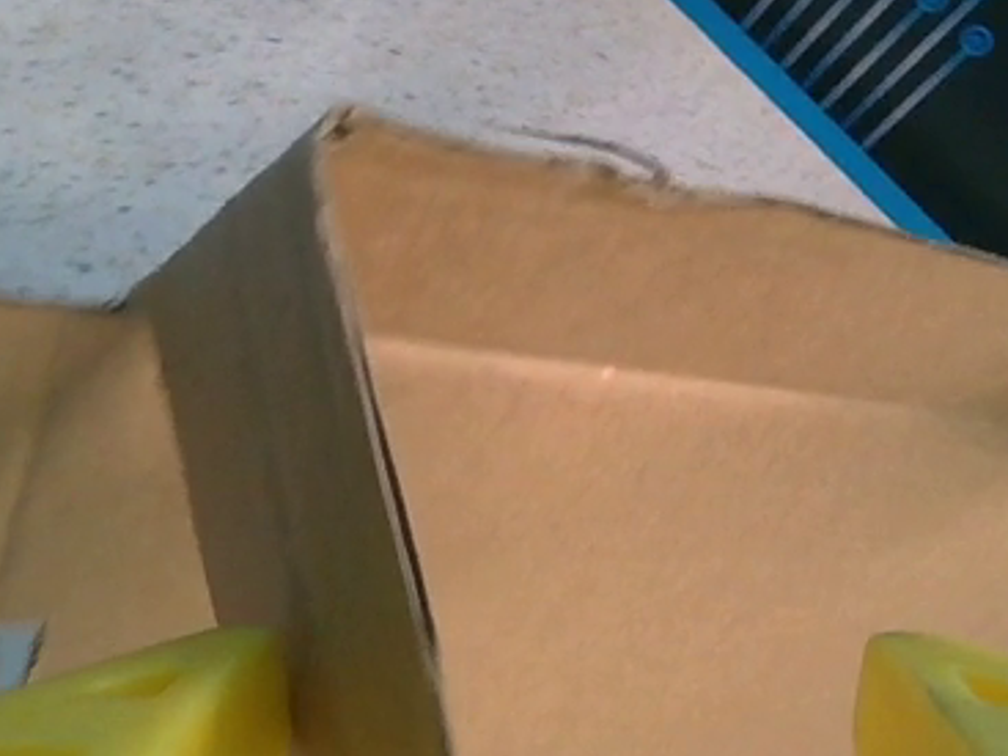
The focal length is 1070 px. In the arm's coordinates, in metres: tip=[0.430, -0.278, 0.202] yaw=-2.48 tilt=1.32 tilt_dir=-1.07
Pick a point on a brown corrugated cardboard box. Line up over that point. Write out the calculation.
Brown corrugated cardboard box: at (709, 443)
Spot straight below the gripper: below the picture
Error right in the picture ≈ 0.035 m
Error up in the picture ≈ 0.054 m
Picture right, in the arm's axes = (cos(yaw), sin(yaw)) = (cos(-2.48), sin(-2.48)) = (-0.789, -0.614)
Picture up, in the arm's axes = (-sin(yaw), cos(yaw)) = (0.614, -0.789)
Move = error right × picture right + error up × picture up = 0.035 × (-0.789, -0.614) + 0.054 × (0.614, -0.789) = (0.006, -0.064) m
New position = tip + move = (0.430, -0.278) + (0.006, -0.064) = (0.436, -0.342) m
Length of the move = √(0.006² + (-0.064)²) = 0.064 m
Lined up before the move (within 0.02 m)? 0.064 ≥ 0.02, so no
